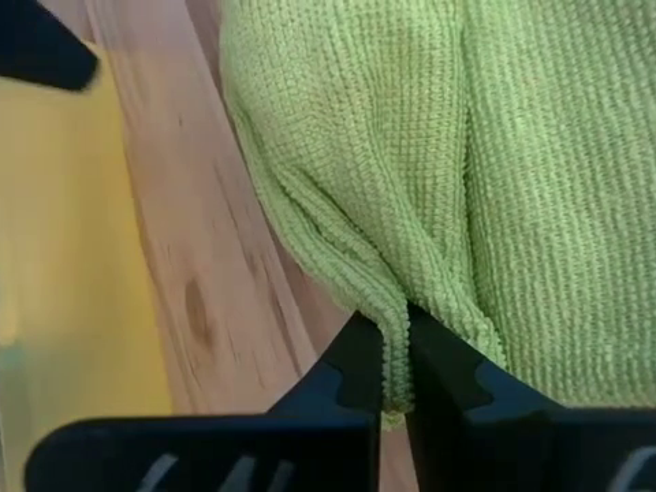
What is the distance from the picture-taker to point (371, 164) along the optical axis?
10.8 cm

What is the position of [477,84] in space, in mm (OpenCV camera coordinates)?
(36, -39, 105)

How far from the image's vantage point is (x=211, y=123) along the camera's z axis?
18.2 centimetres

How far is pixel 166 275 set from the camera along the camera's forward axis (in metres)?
0.22

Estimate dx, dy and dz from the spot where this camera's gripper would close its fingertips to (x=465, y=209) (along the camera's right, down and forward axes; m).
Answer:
(0.018, -0.028, 0.001)

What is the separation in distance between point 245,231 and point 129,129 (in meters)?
0.12

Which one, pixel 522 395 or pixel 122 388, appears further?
pixel 122 388

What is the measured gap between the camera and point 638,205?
3.45 inches

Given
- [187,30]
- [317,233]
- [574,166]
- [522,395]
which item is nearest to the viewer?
[522,395]

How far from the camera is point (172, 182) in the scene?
20.8 centimetres

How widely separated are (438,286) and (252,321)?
9.0 cm

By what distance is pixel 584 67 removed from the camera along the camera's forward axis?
92 millimetres

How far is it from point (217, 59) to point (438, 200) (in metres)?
0.12

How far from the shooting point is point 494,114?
0.336ft

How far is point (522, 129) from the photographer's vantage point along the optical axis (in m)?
0.10

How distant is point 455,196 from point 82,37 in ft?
0.90

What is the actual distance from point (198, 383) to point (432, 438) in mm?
152

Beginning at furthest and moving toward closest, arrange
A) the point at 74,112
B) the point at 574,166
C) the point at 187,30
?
1. the point at 74,112
2. the point at 187,30
3. the point at 574,166

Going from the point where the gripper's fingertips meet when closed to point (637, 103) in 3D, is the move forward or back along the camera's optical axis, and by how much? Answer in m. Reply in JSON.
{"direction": "back", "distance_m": 0.023}

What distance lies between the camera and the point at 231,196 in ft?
0.57

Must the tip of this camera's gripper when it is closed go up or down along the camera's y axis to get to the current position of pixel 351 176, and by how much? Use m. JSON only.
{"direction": "up", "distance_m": 0.036}

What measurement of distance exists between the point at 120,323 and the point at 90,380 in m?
0.03

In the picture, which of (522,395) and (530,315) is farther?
(530,315)

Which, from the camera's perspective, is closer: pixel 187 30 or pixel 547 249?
pixel 547 249

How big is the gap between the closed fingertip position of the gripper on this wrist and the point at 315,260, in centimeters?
2.5

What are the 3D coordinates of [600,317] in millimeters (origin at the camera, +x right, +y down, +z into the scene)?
(59, 15, 92)

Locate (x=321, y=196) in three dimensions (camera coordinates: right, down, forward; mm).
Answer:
(-1, -13, 116)
